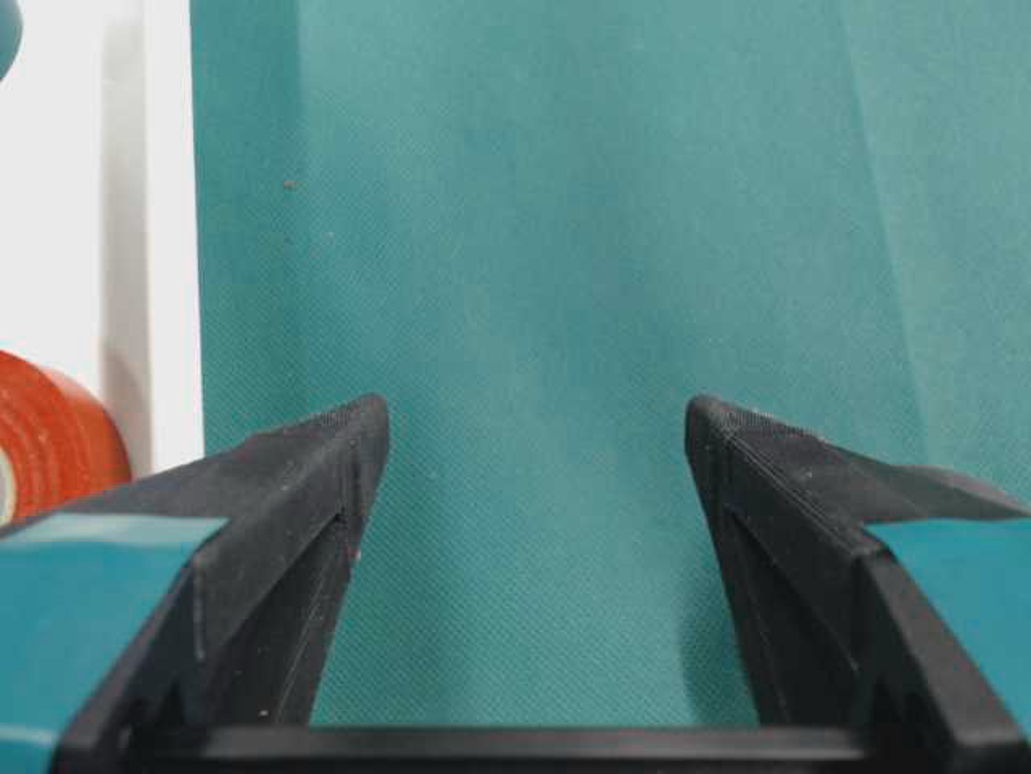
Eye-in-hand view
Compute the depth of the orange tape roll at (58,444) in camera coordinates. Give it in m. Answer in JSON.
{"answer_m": 0.233}
